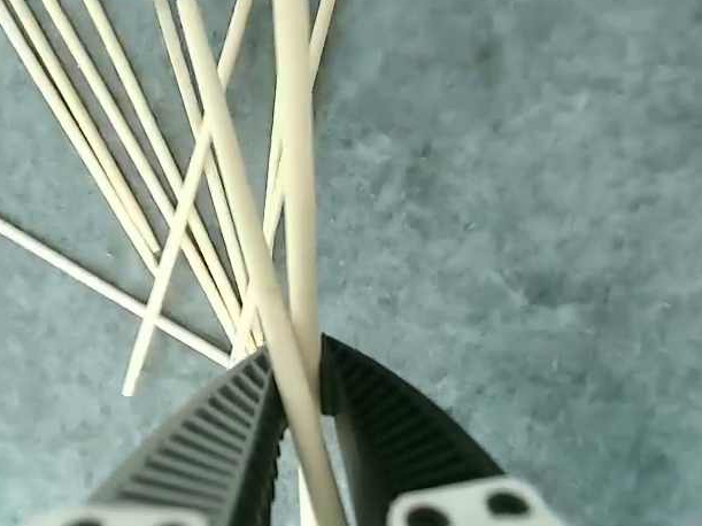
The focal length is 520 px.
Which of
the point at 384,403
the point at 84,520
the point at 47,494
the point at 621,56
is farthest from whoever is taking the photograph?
the point at 47,494

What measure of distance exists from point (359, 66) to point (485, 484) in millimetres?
152

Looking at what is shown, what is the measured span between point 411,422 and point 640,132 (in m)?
0.15

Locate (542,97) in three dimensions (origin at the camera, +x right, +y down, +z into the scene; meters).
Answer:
(0.067, -0.058, 0.185)

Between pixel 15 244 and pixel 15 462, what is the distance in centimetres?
12.1

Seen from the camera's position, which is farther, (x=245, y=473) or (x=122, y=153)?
(x=122, y=153)

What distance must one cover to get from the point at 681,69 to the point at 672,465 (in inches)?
6.30

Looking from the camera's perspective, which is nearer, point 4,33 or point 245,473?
point 245,473

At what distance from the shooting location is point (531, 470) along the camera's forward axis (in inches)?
9.05

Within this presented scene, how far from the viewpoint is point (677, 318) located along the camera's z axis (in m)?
0.20

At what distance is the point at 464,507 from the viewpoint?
0.241ft

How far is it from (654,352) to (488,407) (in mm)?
68

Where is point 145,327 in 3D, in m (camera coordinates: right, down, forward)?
(-0.094, 0.030, 0.237)

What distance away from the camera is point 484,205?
7.81 inches

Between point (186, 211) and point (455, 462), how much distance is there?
6.38 inches

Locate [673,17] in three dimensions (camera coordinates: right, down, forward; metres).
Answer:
(0.107, -0.081, 0.174)

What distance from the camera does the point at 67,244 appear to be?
224 millimetres

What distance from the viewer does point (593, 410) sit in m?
0.22

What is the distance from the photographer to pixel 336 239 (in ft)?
0.67

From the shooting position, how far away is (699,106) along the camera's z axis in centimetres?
18.1

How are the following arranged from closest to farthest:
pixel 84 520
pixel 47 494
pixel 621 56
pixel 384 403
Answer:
pixel 84 520 < pixel 384 403 < pixel 621 56 < pixel 47 494

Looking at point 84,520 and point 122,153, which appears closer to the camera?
point 84,520

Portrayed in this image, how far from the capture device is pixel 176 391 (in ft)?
0.81
